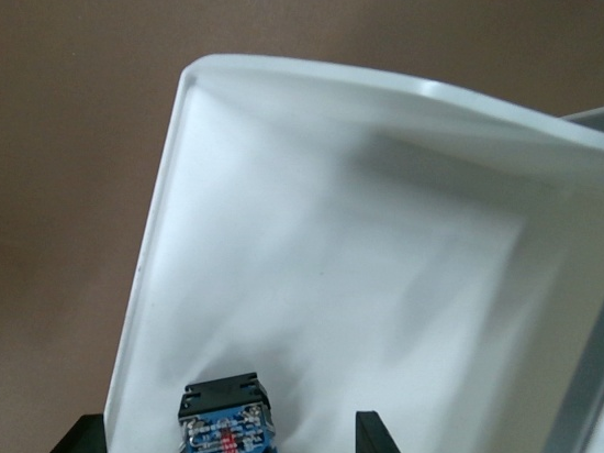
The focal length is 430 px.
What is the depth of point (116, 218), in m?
0.382
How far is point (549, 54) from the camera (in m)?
0.384
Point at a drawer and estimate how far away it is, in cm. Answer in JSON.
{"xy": [345, 241], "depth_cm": 19.3}
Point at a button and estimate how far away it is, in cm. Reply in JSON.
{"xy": [228, 438], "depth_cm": 17.3}
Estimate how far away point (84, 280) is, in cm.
38.9
